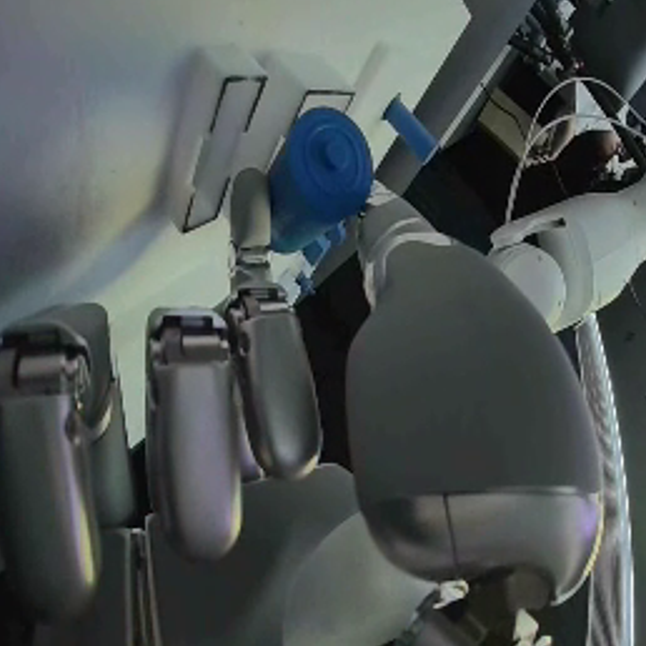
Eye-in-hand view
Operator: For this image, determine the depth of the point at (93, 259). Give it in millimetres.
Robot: about 104 millimetres
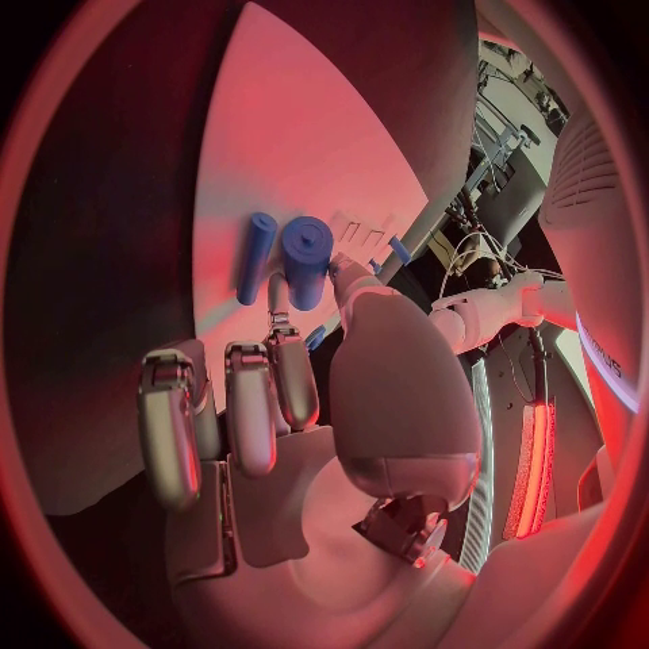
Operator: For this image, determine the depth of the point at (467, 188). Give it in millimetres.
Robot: about 509 millimetres
